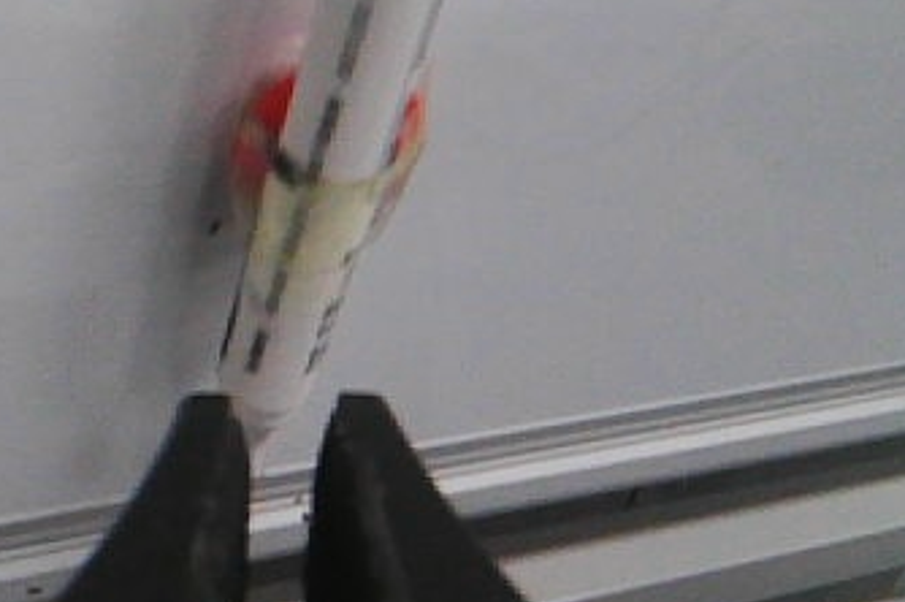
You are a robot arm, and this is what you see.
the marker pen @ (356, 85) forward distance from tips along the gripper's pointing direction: 5.9 centimeters.
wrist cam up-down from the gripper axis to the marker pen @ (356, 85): 1.7 centimeters up.
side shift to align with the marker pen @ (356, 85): 1.0 centimeters to the right.
